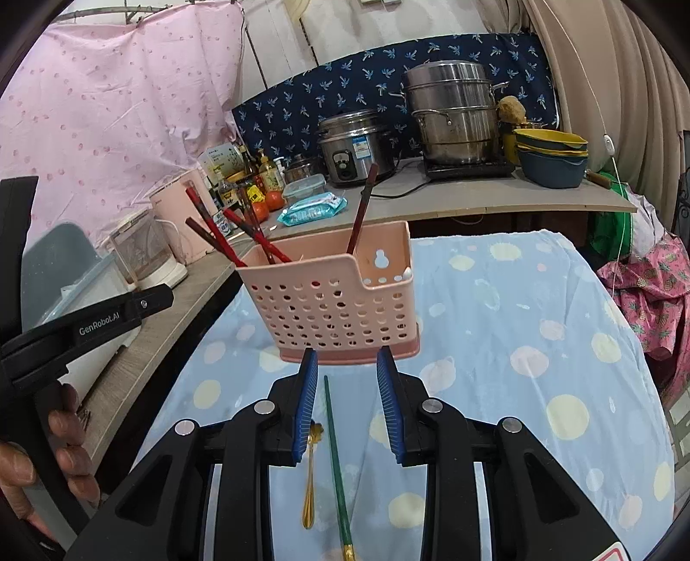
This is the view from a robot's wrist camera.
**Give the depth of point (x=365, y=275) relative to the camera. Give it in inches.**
12.6in.

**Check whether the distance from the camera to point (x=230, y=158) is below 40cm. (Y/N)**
N.

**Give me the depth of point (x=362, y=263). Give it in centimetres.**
31.1cm.

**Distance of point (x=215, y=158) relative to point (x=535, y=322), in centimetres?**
126.8cm.

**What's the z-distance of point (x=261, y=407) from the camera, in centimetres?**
7.7cm.

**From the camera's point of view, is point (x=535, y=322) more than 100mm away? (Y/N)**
Y.

